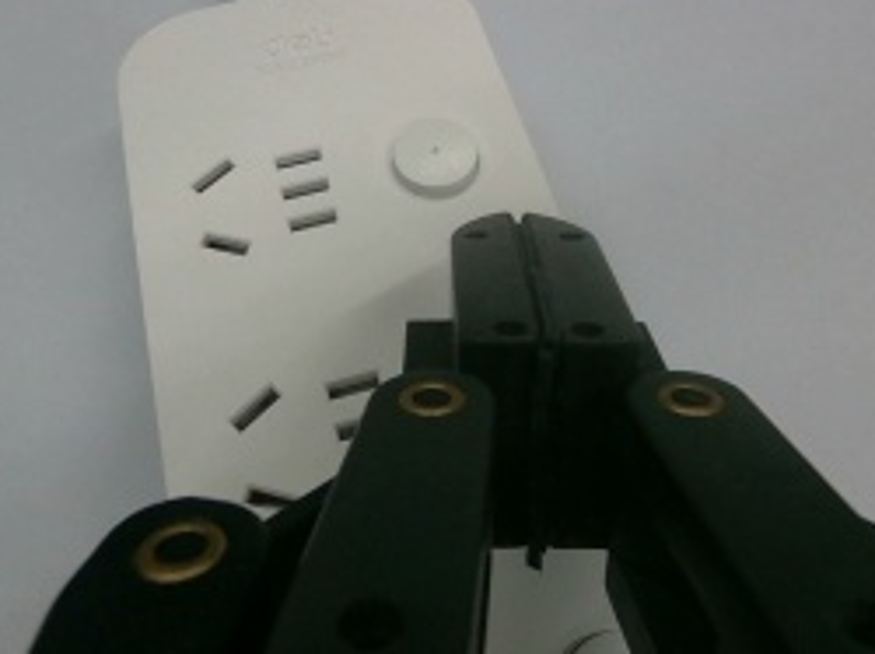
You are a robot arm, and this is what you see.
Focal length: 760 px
Q: What's the distance to the power strip from the camera position?
(A) 0.13 m
(B) 0.26 m
(C) 0.50 m
A: A
Q: check: width of the round button < 0.035 m?
(A) Yes
(B) No
A: A
